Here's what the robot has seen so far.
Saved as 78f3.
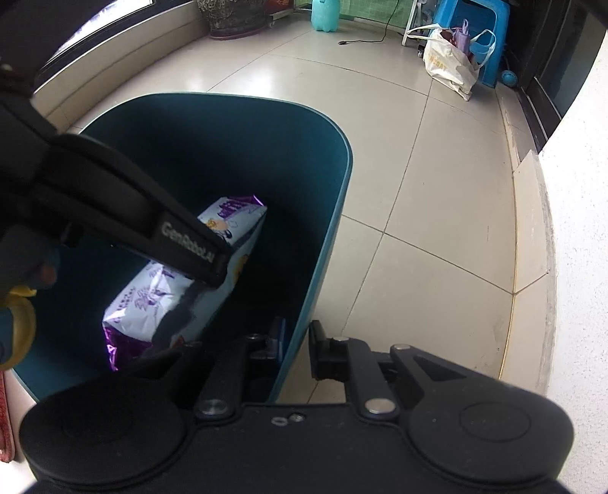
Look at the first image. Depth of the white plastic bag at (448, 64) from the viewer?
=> Approximately 62.5 centimetres.
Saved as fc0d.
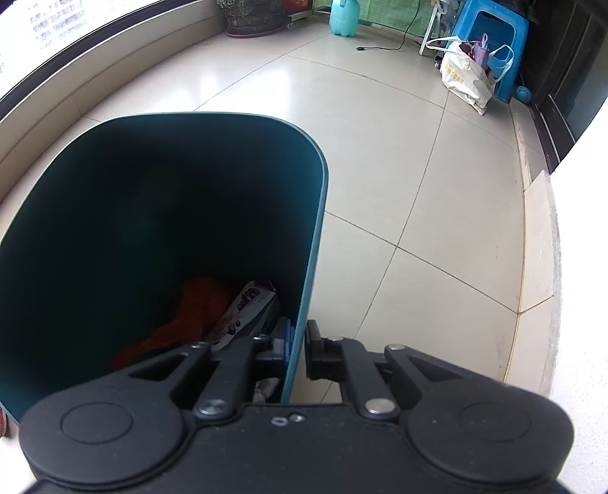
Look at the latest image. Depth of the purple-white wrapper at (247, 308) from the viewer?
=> Approximately 31.4 centimetres.
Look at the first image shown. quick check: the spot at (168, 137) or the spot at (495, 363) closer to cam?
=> The spot at (168, 137).
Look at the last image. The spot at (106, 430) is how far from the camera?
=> Approximately 3.9 centimetres.
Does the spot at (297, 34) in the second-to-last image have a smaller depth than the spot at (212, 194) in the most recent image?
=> No.
